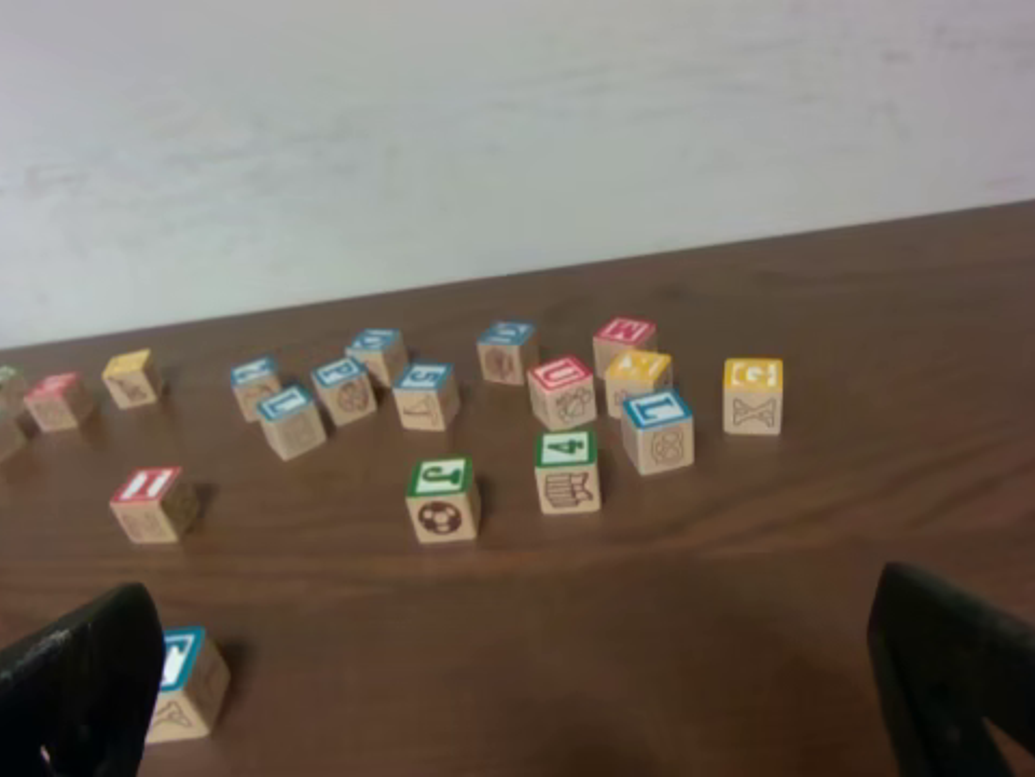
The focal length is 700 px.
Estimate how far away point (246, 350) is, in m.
0.579
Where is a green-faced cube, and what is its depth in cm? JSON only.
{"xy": [566, 450], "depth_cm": 35.0}
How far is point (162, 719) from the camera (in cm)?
27.3
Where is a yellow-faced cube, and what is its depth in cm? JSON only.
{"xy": [753, 376], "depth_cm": 38.1}
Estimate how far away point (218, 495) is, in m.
0.415
